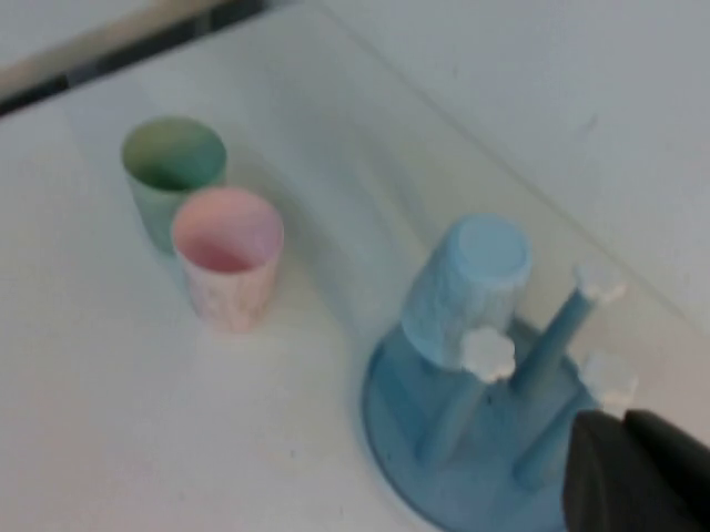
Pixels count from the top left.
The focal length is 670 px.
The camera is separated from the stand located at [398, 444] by 493 mm.
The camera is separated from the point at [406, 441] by 495 mm.
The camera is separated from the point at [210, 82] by 697 mm.
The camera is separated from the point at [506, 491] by 489 mm.
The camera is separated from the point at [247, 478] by 464 mm.
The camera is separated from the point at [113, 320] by 521 mm.
